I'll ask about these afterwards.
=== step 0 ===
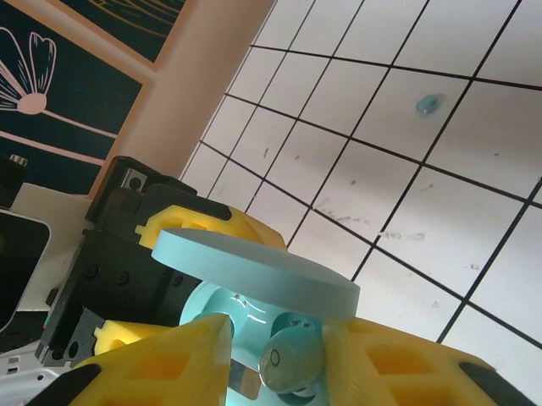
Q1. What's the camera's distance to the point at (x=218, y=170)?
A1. The depth of the point at (x=218, y=170) is 57.3 cm.

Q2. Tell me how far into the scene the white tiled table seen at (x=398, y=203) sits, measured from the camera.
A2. From where the picture was taken, the white tiled table seen at (x=398, y=203) is about 35.6 cm away.

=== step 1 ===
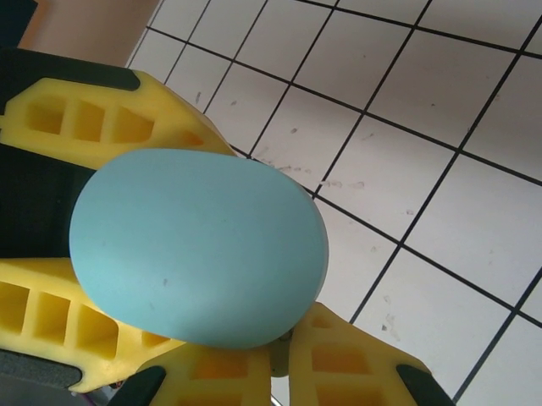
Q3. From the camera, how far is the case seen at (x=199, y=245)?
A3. The z-distance from the camera to the case seen at (x=199, y=245) is 6.7 cm.

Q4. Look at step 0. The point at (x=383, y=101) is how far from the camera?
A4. The point at (x=383, y=101) sits 40.3 cm from the camera.

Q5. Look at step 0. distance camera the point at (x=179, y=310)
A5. Seen from the camera, the point at (x=179, y=310) lies at a depth of 17.3 cm.

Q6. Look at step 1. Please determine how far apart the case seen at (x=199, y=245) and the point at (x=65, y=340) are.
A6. The point at (x=65, y=340) lies at a distance from the case seen at (x=199, y=245) of about 4.6 cm.

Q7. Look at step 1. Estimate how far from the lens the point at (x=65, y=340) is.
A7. The point at (x=65, y=340) has a depth from the camera of 8.1 cm.

